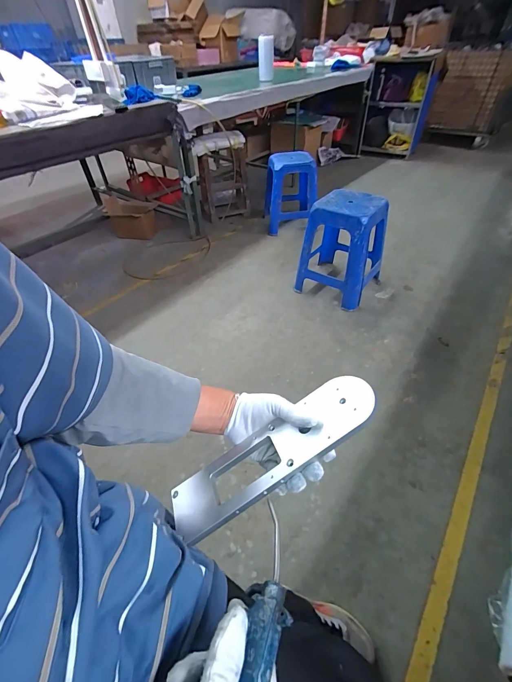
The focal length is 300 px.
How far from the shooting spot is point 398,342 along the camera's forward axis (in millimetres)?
1189

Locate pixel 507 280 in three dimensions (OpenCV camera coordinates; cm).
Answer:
(106.6, -25.5, 127.9)

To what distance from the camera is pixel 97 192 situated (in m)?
2.124

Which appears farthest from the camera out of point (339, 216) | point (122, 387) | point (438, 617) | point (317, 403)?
point (339, 216)

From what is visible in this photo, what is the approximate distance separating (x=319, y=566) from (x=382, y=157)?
2.580m

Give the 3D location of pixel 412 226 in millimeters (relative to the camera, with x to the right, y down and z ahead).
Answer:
(846, -617, 1628)

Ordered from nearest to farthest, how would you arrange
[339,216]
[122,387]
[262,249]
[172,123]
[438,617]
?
[122,387]
[438,617]
[339,216]
[172,123]
[262,249]

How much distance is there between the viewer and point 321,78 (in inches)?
70.04

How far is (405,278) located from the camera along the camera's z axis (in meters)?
1.437

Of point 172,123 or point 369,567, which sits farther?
point 172,123

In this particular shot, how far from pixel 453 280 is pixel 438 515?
1012 mm

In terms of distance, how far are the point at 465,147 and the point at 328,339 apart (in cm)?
191.5

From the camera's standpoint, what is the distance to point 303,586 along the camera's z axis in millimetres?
733

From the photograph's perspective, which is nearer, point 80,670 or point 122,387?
point 80,670

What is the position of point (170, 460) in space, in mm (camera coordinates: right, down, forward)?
(-272, 379, 957)

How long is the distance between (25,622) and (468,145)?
2.880 metres

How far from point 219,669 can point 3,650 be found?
137 mm

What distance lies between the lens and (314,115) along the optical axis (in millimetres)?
2155

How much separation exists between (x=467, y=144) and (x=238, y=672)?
2.834 metres

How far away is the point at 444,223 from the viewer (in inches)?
63.96

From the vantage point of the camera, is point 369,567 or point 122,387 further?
point 369,567

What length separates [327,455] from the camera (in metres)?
0.371

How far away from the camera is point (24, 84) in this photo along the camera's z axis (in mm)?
1279
